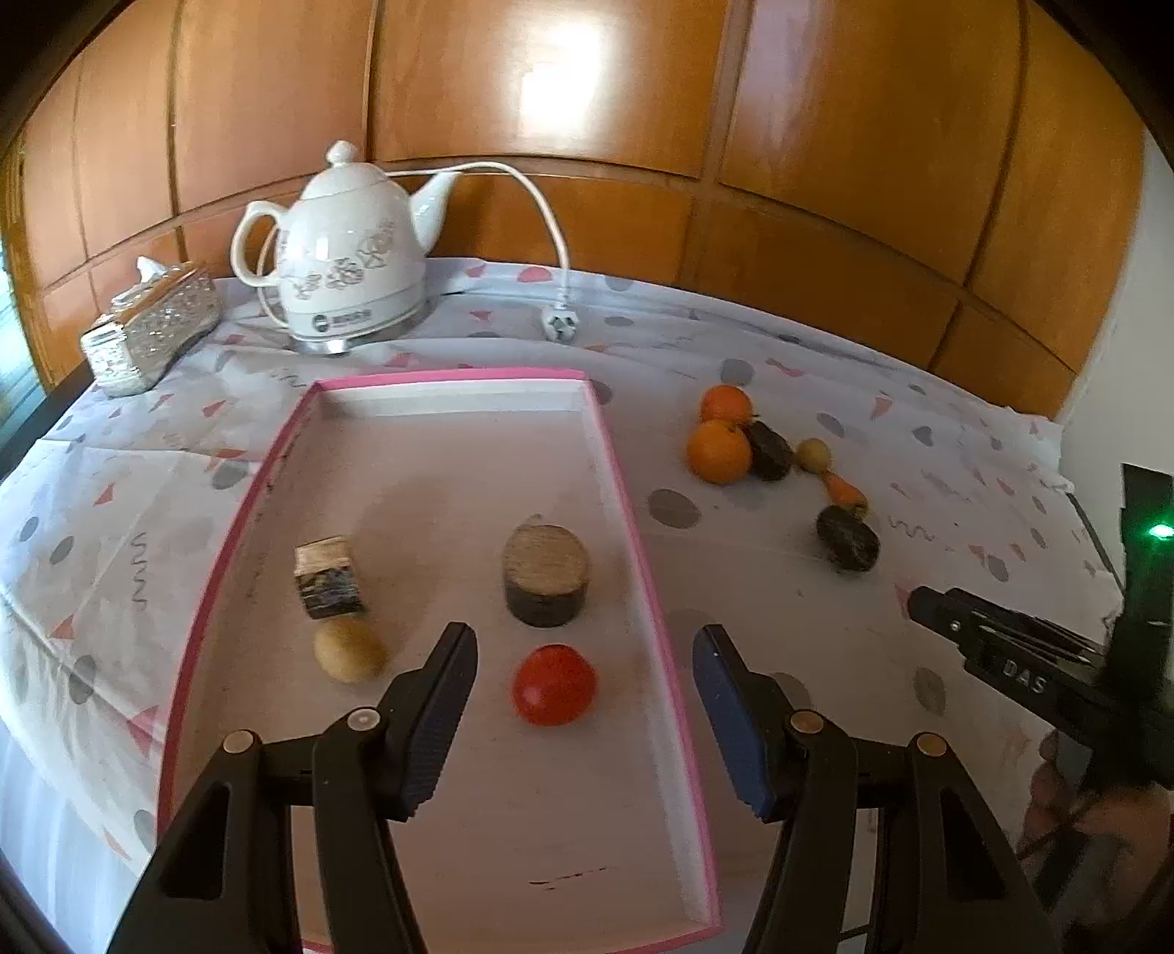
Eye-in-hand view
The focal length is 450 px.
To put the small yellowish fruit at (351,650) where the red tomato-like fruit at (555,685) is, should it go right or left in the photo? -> Right.
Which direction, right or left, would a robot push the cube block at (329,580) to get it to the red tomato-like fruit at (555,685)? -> Right.
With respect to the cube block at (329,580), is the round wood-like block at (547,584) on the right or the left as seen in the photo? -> Right.
